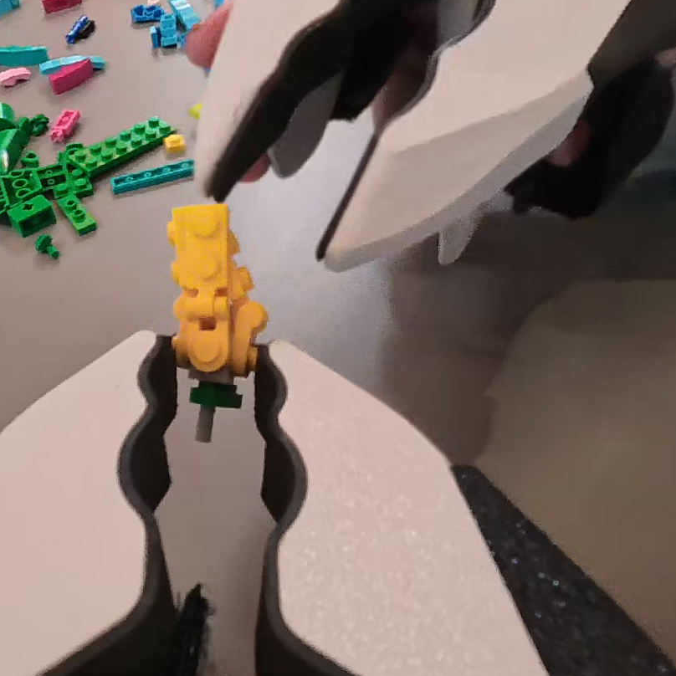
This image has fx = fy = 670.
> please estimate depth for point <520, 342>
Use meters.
0.226 meters, roughly.
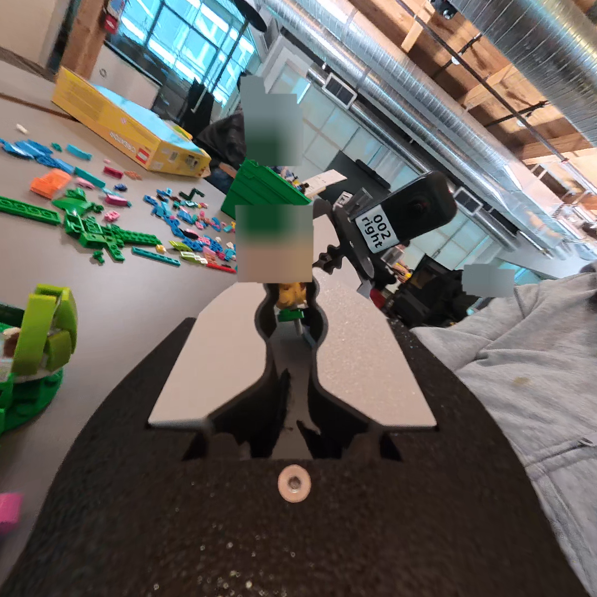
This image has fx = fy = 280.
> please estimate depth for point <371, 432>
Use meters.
0.064 meters, roughly.
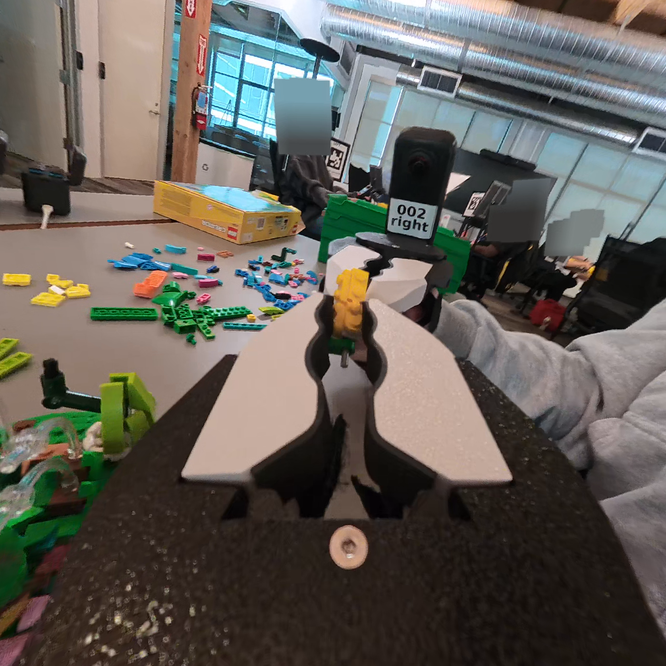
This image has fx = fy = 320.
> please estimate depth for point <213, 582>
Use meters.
0.047 meters, roughly.
